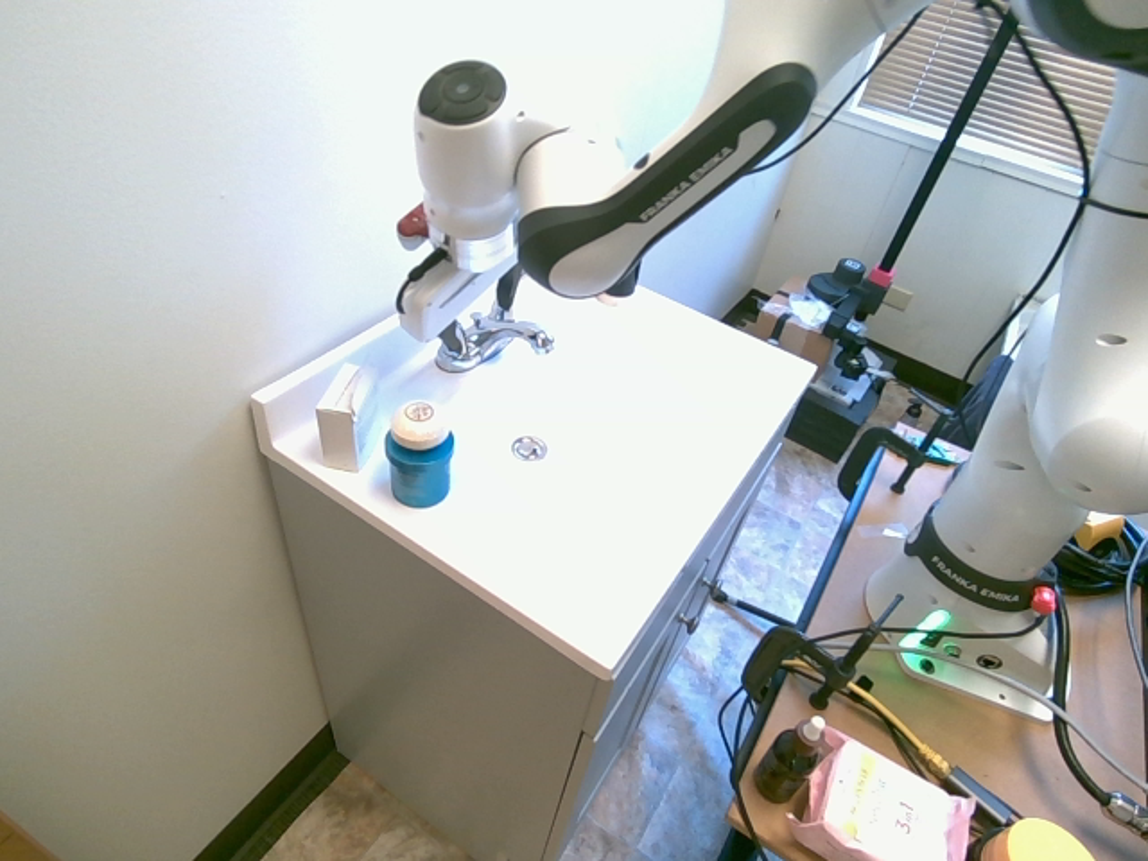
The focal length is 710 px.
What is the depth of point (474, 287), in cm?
74.4
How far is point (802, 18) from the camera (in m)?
0.46
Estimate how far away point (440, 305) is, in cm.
71.5
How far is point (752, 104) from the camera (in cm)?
47.8
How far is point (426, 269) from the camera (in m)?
0.67
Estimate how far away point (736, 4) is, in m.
0.48
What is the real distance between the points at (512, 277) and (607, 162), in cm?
26.1
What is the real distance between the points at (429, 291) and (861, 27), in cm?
41.3
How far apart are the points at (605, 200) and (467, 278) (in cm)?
22.6
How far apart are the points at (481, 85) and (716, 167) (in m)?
0.19
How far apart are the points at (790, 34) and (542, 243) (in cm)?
22.0
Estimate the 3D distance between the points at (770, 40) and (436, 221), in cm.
31.6
